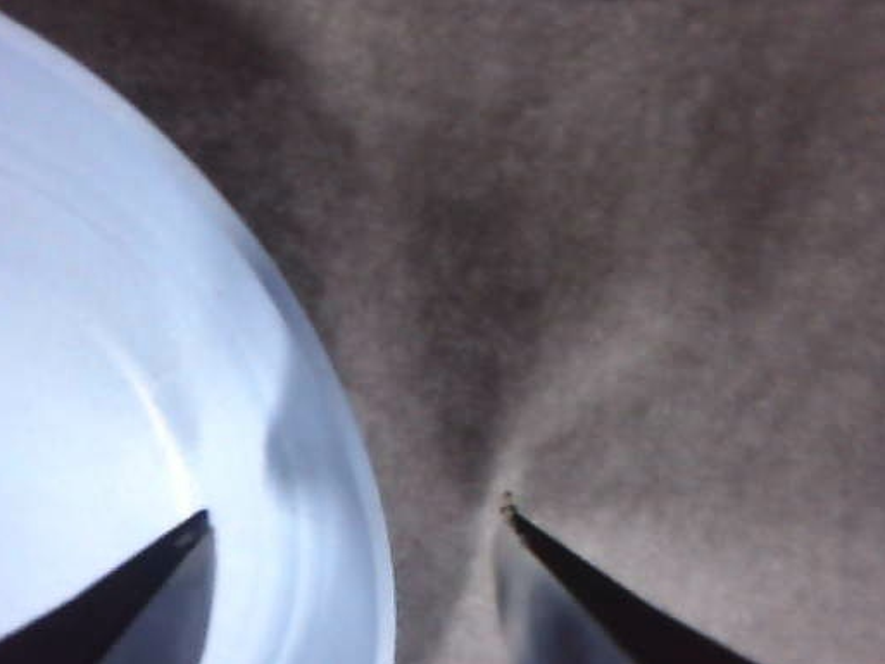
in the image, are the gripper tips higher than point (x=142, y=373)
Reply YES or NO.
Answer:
NO.
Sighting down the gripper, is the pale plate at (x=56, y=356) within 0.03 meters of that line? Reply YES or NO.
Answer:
NO
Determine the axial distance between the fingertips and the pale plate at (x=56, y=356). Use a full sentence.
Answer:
Depth-wise, along the approach, the pale plate at (x=56, y=356) lies in front of the fingers by 3.7 centimeters.
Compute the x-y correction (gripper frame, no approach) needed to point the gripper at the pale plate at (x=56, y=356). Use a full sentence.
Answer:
The in-plane displacement from the gripper axis to the pale plate at (x=56, y=356) amounts to 5.8 centimeters left and 2.3 centimeters up.
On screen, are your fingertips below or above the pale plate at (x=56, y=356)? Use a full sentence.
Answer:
In the picture, the fingertips are below the pale plate at (x=56, y=356).
